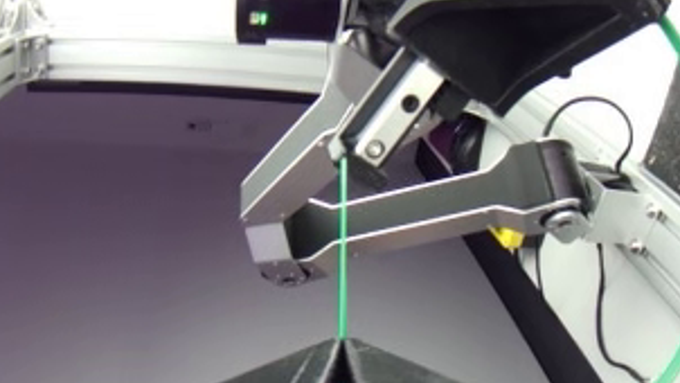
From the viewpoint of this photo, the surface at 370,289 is 1.95 m away.
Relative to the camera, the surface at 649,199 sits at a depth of 0.42 m.
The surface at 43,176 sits 2.30 m from the camera.
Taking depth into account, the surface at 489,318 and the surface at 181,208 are 1.43 m apart.
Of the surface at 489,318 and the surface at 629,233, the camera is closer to the surface at 629,233.
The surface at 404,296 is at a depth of 1.94 m.
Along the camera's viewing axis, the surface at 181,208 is 2.28 m out.
